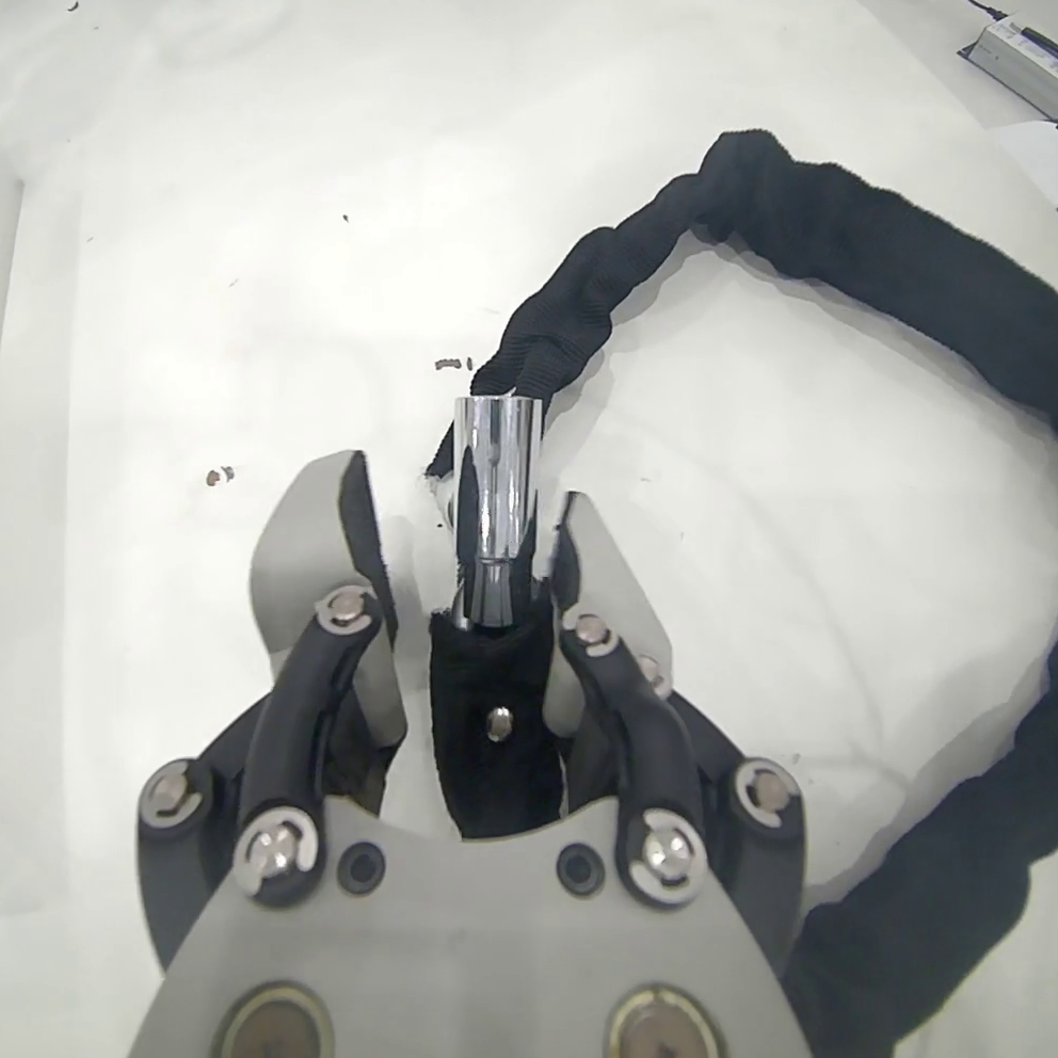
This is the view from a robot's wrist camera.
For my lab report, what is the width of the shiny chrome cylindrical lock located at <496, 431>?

The shiny chrome cylindrical lock located at <496, 431>: about 2 cm.

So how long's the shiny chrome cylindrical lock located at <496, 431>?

Around 5 cm, longest side.

